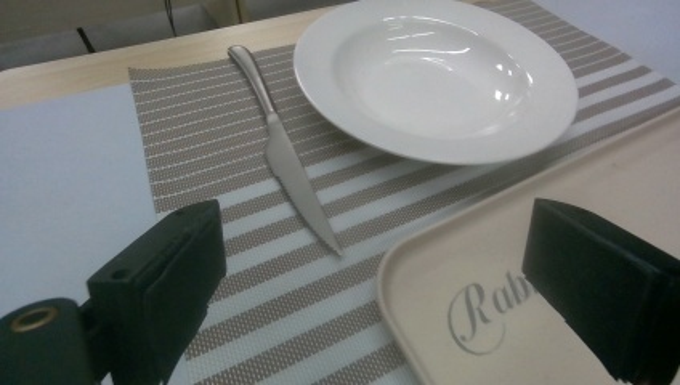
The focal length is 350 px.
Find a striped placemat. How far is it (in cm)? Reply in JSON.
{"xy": [242, 273], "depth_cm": 19.2}
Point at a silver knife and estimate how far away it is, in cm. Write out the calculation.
Position in the image: (292, 170)
Endpoints: (266, 160), (292, 148)
Apparent span = √((292 - 266)² + (160 - 148)²) = 29 px
True span ≈ 2.0 cm
Distance = focal length · true span / apparent span = 350 · 2.0 / 29 = 24.1 cm
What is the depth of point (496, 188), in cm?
23.6
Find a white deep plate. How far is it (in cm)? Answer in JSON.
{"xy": [437, 76], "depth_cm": 30.1}
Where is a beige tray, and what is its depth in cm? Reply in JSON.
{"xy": [483, 321], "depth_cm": 18.0}
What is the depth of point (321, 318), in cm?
17.9
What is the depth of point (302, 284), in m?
0.19
